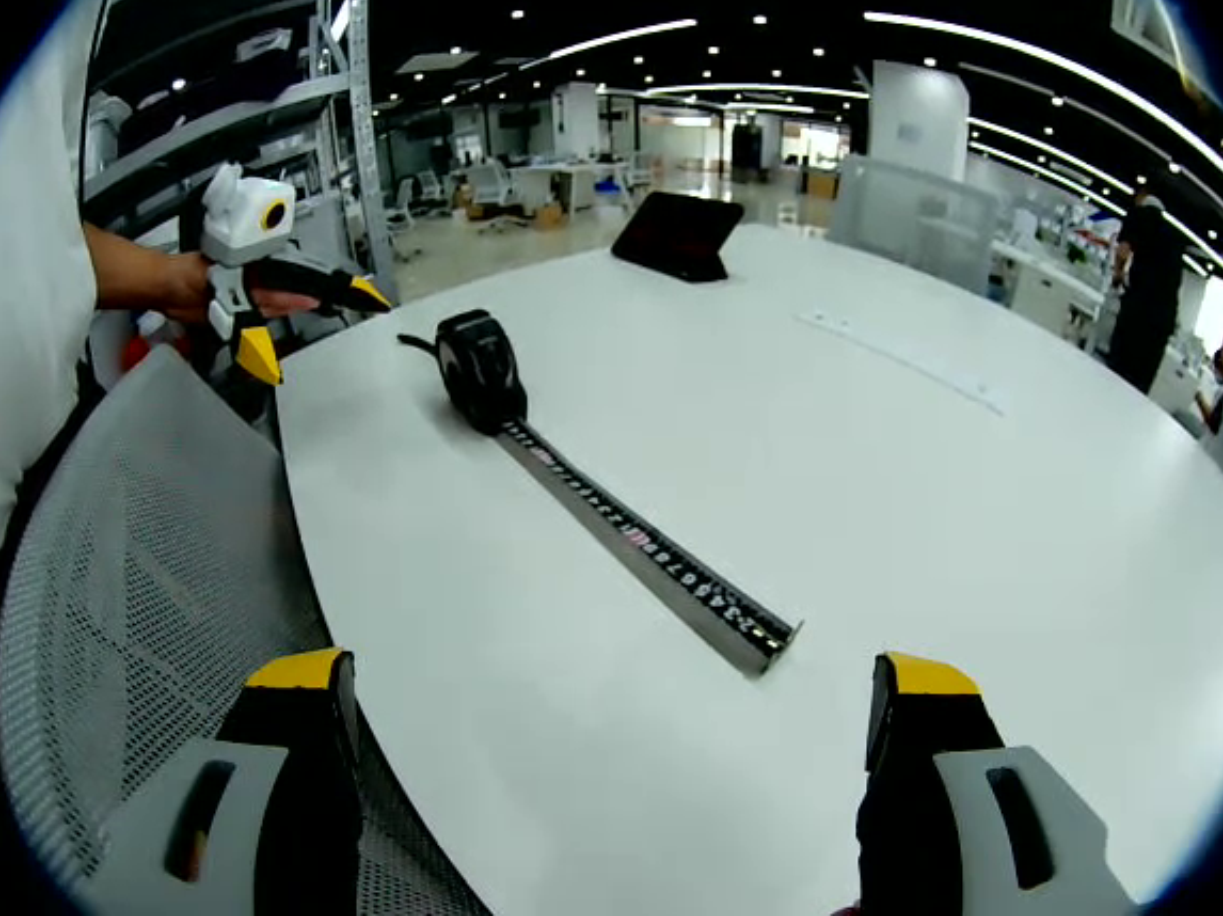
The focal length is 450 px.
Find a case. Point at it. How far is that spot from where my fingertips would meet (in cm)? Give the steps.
Where the fingertips would meet: pixel (627, 640), depth: about 12.5 cm
Case: pixel (483, 368), depth: about 32.0 cm
Ahead = object depth - fingertip depth = 32.0 - 12.5 = 19.5 cm
Right of the fingertips: about -10.0 cm
Down from the fingertips: about -11.0 cm
Distance = sqrt(ahead^2 + right^2 + down^2) = sqrt(19.5^2 + (-10.0)^2 + (-11.0)^2) = 24.5 cm
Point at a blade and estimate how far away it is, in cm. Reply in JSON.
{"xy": [641, 534], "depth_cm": 24.7}
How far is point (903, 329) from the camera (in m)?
0.478
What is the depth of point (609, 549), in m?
0.248
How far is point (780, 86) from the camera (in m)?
4.055
